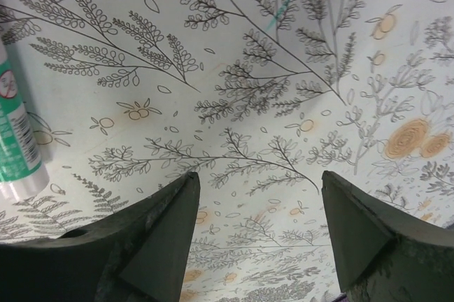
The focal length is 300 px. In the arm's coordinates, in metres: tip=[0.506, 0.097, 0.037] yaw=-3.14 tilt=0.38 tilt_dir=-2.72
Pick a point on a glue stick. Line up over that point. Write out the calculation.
Glue stick: pixel (4, 147)
Going straight down, the gripper lands at: (241, 137)
Offset right in the image ≈ -0.095 m
Offset up in the image ≈ 0.038 m, ignoring height (the point only appears below the landing spot because of the viewpoint)
Image right, in the arm's axes = (cos(yaw), sin(yaw)) = (cos(-3.14), sin(-3.14)) = (-1.000, -0.002)
Image up, in the arm's axes = (-sin(yaw), cos(yaw)) = (0.002, -1.000)
Move = offset right × image right + offset up × image up = -0.095 × (-1.000, -0.002) + 0.038 × (0.002, -1.000) = (0.095, -0.038) m
Target = tip + move = (0.506, 0.097) + (0.095, -0.038) = (0.601, 0.059) m
Length of the move = √(0.095² + (-0.038)²) = 0.102 m
Lined up to begin with (within 0.02 m)? 0.102 ≥ 0.02, so no
